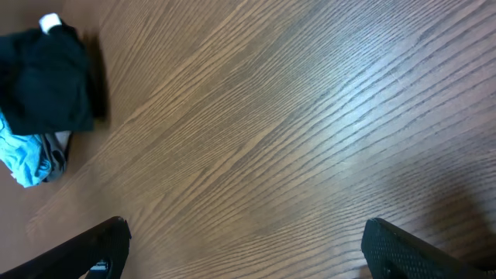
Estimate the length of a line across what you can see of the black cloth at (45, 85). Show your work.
Real size ≈ 19.5 cm
Edge pixels: (42, 32), (49, 133)
Size in the image = sqrt((49 - 42)^2 + (133 - 32)^2) = 101 px
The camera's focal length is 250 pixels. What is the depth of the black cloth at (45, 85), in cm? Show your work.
Distance from the camera = focal length * real size / size in the image = 250 * 19.5 / 101 = 48.3 cm
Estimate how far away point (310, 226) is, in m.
0.299
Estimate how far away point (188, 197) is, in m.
0.407
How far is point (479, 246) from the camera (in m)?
0.204
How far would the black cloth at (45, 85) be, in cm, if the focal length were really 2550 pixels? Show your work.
Distance from the camera = focal length * real size / size in the image = 2550 * 19.5 / 101 = 492.3 cm
